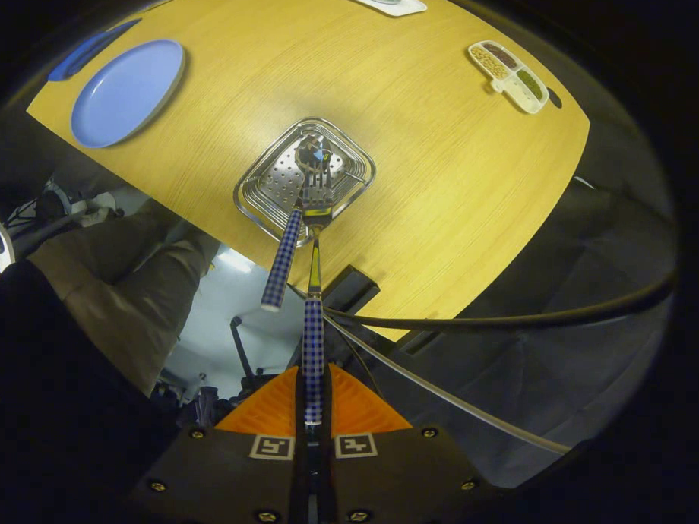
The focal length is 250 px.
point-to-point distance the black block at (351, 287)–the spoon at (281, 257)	17.5cm
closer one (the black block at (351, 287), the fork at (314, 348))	the fork
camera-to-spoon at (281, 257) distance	16.4cm
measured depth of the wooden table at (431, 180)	28.4cm
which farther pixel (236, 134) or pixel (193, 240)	pixel (193, 240)
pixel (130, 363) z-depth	21.5cm
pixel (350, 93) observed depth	22.2cm
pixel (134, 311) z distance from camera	28.5cm
